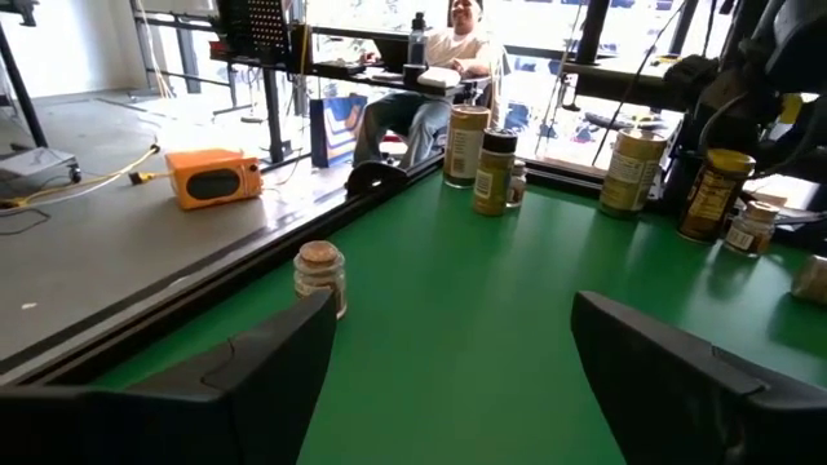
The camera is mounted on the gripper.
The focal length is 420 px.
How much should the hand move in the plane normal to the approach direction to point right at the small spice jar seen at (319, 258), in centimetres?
You'd move 8.6 cm to the left and 7.0 cm down.
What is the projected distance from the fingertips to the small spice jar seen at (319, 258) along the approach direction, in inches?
Around 7.8 in to go.
